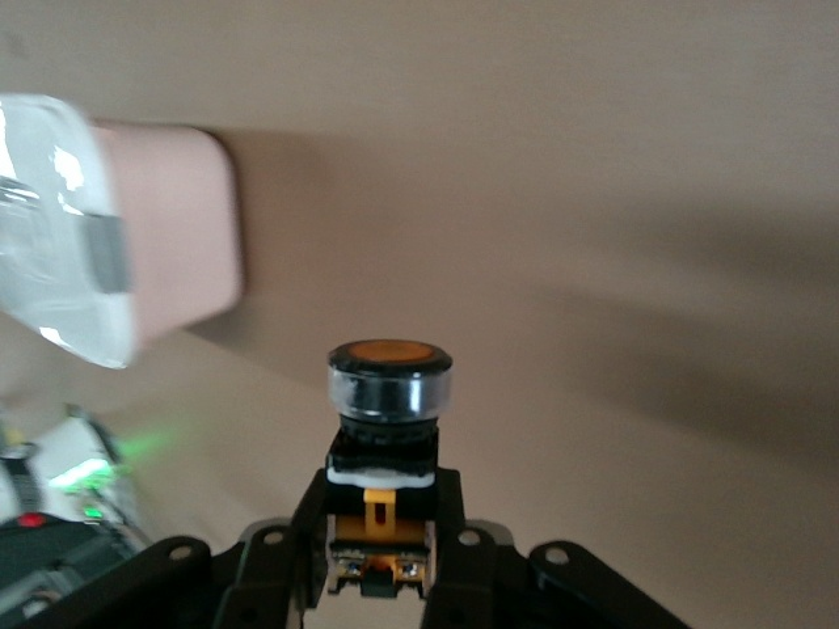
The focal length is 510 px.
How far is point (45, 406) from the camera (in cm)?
114.0
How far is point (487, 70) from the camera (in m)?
0.341
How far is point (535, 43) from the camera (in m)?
0.318
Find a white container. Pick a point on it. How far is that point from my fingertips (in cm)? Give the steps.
Where the fingertips would meet: at (389, 501), depth ≈ 16.4 cm
White container: at (121, 239), depth ≈ 40.8 cm
Ahead = object depth - fingertip depth = 40.8 - 16.4 = 24.4 cm
Right of the fingertips ≈ -23.3 cm
Down from the fingertips ≈ -12.3 cm
Total distance = √(ahead² + right² + down²) = √(24.4² + (-23.3)² + (-12.3)²) = 35.9 cm
